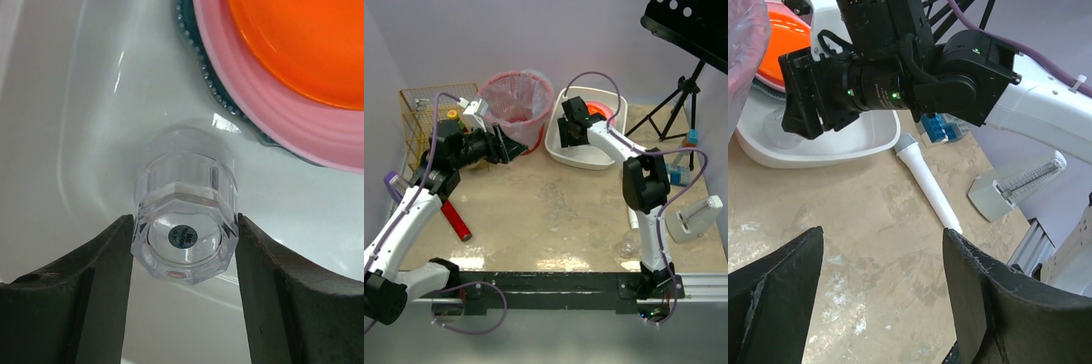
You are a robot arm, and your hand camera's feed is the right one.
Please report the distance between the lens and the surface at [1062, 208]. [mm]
786
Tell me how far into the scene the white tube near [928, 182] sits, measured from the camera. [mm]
591
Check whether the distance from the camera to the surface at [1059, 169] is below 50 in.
yes
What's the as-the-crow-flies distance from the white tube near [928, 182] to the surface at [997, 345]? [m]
0.521
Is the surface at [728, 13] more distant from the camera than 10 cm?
yes
